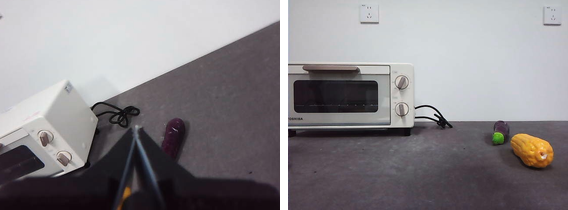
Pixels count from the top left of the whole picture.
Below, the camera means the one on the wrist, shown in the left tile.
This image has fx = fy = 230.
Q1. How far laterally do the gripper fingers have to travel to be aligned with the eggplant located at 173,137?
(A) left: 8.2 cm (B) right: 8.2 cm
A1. B

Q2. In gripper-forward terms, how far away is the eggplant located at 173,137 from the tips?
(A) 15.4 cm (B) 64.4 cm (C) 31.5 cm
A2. C

